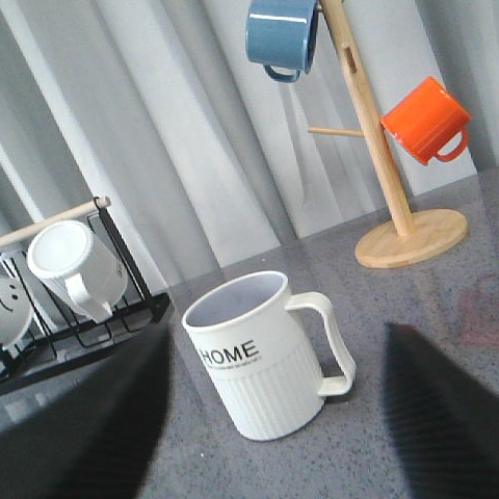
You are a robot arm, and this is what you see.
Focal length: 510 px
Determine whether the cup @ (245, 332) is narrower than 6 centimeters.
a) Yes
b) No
b)
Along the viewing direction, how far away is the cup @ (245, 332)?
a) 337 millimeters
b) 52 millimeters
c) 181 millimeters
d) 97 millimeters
a)
